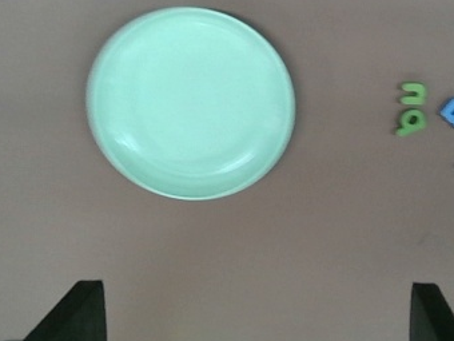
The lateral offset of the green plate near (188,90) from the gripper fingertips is 0.094m left.
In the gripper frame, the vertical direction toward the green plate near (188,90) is up.
